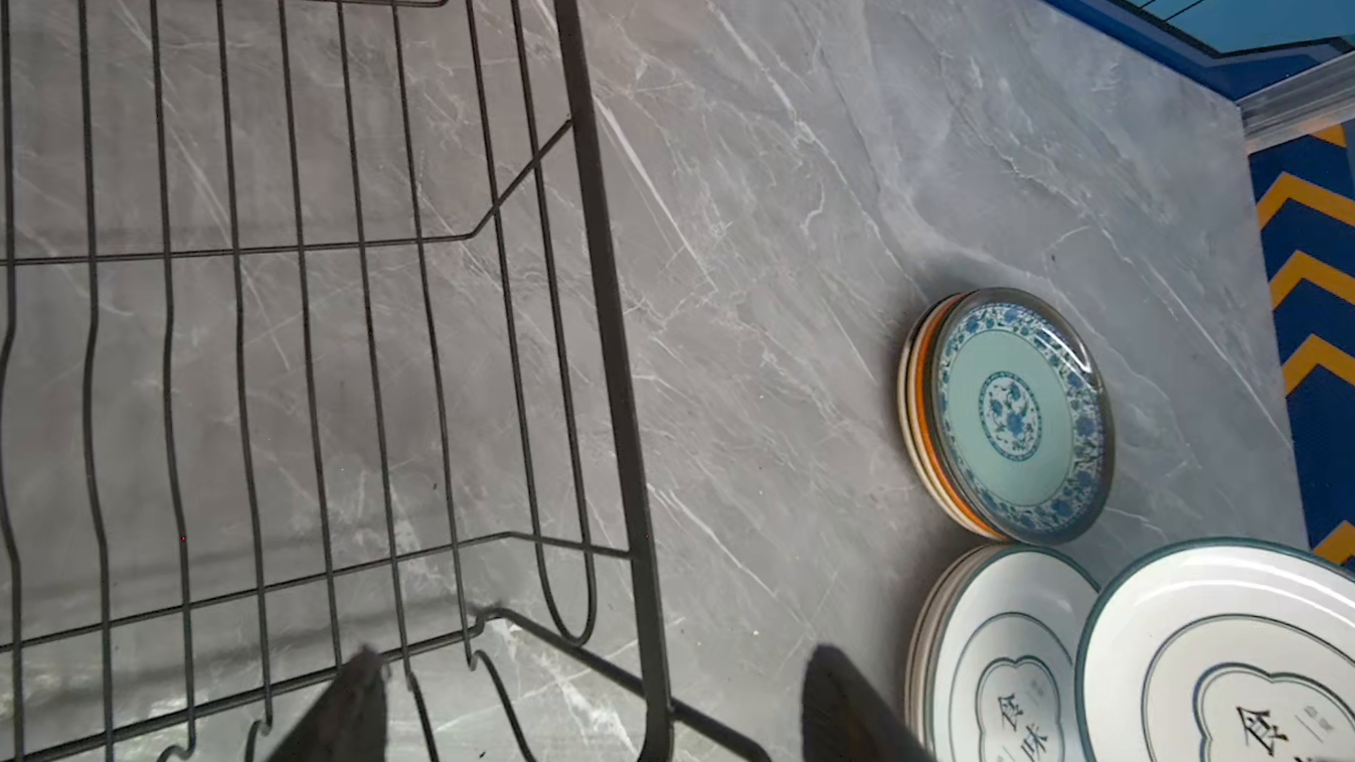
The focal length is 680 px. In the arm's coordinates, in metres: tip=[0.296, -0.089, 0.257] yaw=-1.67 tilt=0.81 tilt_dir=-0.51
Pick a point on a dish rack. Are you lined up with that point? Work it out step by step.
Dish rack: pixel (143, 353)
Spot straight below the gripper: (386, 558)
Gap right in the picture ≈ -0.106 m
Gap up in the picture ≈ 0.081 m
Picture right, in the arm's axes = (cos(yaw), sin(yaw)) = (cos(-1.67), sin(-1.67)) = (-0.099, -0.995)
Picture up, in the arm's axes = (-sin(yaw), cos(yaw)) = (0.995, -0.099)
Move = gap right × picture right + gap up × picture up = -0.106 × (-0.099, -0.995) + 0.081 × (0.995, -0.099) = (0.091, 0.097) m
Goal = tip + move = (0.296, -0.089) + (0.091, 0.097) = (0.387, 0.008) m
Length of the move = √(0.091² + 0.097²) = 0.133 m
Lined up (within 0.02 m)? 0.133 ≥ 0.02, so no
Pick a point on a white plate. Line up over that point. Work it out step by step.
White plate: pixel (1256, 668)
Spot straight below the gripper: (386, 558)
Gap right in the picture ≈ 0.416 m
Gap up in the picture ≈ -0.055 m
Picture right, in the arm's axes = (cos(yaw), sin(yaw)) = (cos(-1.67), sin(-1.67)) = (-0.099, -0.995)
Picture up, in the arm's axes = (-sin(yaw), cos(yaw)) = (0.995, -0.099)
Move = gap right × picture right + gap up × picture up = 0.416 × (-0.099, -0.995) + (-0.055) × (0.995, -0.099) = (-0.096, -0.408) m
Goal = tip + move = (0.296, -0.089) + (-0.096, -0.408) = (0.200, -0.497) m
Length of the move = √((-0.096)² + (-0.408)²) = 0.419 m
Lined up before the move (within 0.02 m)? 0.419 ≥ 0.02, so no
